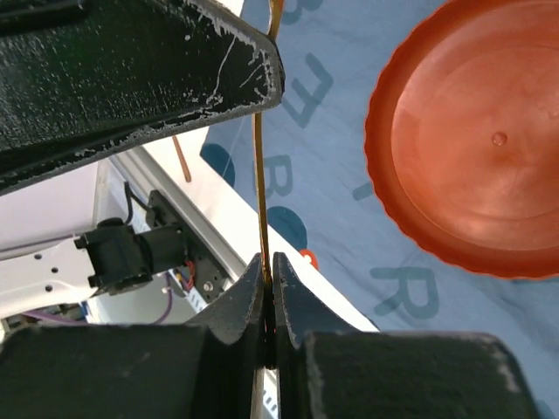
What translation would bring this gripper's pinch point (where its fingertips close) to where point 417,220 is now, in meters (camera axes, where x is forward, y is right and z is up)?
(0.110, 0.108, 0.014)

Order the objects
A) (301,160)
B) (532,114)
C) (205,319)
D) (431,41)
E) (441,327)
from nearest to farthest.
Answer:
1. (205,319)
2. (532,114)
3. (431,41)
4. (441,327)
5. (301,160)

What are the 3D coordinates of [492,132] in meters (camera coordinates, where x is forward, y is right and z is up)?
(0.217, 0.136, 0.051)

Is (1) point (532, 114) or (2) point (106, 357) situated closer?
(2) point (106, 357)

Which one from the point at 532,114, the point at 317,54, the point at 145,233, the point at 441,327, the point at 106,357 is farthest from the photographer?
the point at 145,233

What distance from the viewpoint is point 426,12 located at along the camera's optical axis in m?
0.23

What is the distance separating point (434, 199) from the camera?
0.824ft

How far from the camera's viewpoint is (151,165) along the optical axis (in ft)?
1.79

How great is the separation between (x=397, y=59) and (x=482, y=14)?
5.2cm

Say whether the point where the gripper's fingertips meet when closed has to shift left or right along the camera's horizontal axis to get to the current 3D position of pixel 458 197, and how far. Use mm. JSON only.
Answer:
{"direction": "right", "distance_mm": 130}

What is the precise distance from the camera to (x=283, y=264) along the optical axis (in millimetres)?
128

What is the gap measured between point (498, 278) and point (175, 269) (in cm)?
44.4

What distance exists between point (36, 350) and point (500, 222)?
25.6cm

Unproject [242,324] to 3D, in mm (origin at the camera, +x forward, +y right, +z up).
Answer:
(76, -8, -25)

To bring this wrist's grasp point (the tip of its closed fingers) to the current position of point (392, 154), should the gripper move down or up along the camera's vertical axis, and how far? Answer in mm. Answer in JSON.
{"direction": "up", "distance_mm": 65}

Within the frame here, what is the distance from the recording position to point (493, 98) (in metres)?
0.21

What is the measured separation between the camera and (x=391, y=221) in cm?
28.2

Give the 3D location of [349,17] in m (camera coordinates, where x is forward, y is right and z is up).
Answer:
(0.271, 0.056, 0.156)

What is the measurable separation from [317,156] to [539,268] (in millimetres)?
189

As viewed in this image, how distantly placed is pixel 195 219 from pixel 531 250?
0.39 m

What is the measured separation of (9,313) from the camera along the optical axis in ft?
1.10

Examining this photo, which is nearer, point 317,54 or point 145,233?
point 317,54

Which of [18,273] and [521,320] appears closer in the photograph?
[521,320]

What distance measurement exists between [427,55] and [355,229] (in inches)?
5.83

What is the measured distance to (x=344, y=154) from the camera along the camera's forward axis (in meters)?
0.30

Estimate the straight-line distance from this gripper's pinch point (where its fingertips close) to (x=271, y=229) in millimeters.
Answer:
234

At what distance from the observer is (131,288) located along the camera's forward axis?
1.452 ft
